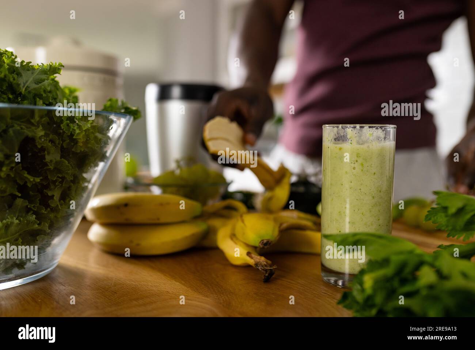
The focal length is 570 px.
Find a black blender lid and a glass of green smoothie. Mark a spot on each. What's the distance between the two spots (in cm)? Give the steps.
Black blender lid: pixel (183, 91), depth: about 97.8 cm
Glass of green smoothie: pixel (355, 192), depth: about 52.5 cm
Gap across the image: about 25.8 cm
Depth gap = 97.8 - 52.5 = 45.3 cm
Straight-line distance = sqrt(gap across the image^2 + depth gap^2) = sqrt(25.8^2 + 45.3^2) = 52.1 cm
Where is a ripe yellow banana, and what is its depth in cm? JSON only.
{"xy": [147, 237], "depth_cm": 62.5}
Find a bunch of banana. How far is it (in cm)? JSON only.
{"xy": [145, 223], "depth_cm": 64.8}
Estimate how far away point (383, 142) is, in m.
0.524
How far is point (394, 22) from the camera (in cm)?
92.8
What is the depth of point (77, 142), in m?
0.532
